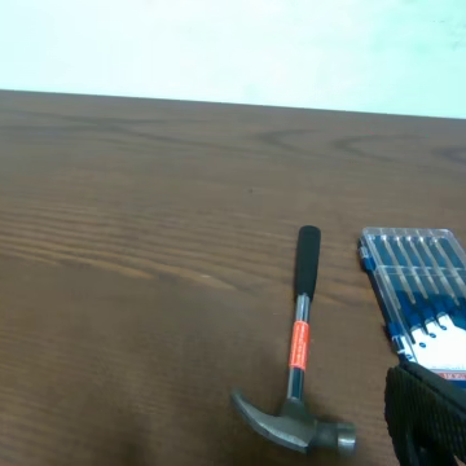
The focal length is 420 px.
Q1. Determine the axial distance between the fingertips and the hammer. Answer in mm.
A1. 76mm

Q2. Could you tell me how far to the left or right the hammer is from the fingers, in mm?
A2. right by 56mm

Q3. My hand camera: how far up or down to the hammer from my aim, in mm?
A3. down by 109mm

